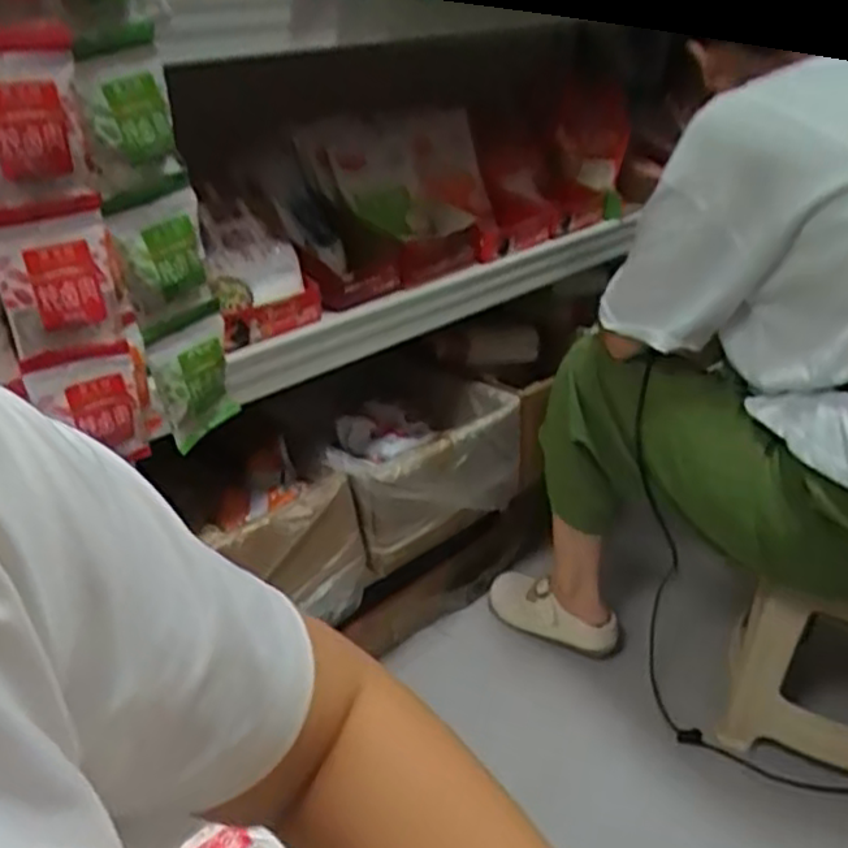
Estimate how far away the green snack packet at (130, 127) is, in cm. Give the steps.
Edge pixels: (112, 52), (145, 200)
Actual size ~ 12.2 cm
Size in the image = sqrt((145 - 112)**2 + (200 - 52)**2) = 152 px
Focal length ~ 820 px
Depth = focal length * actual size / size in the image = 820 * 12.2 / 152 = 65.8 cm
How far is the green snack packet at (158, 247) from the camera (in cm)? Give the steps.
Edge pixels: (148, 202), (184, 311)
Actual size ~ 10.2 cm
Size in the image = sqrt((184 - 148)**2 + (311 - 202)**2) = 115 px
Depth = focal length * actual size / size in the image = 820 * 10.2 / 115 = 72.7 cm
